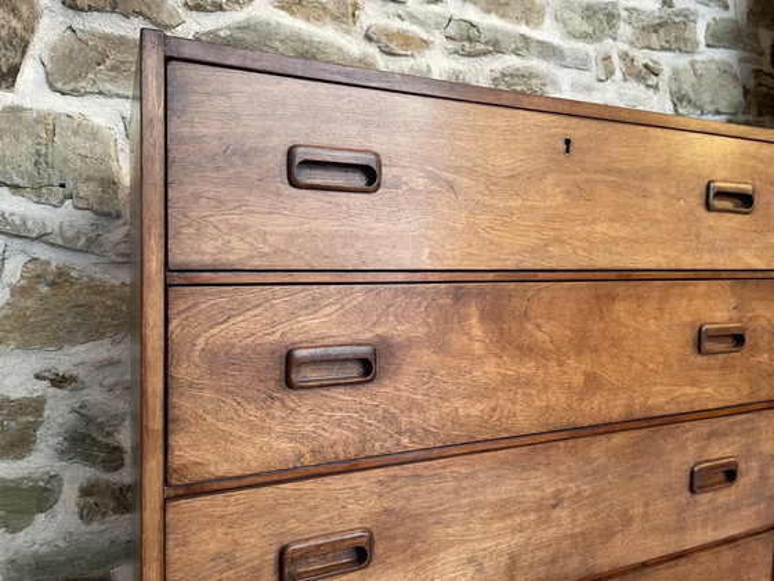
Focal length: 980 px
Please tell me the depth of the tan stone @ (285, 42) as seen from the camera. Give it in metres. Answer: 1.233m, roughly.
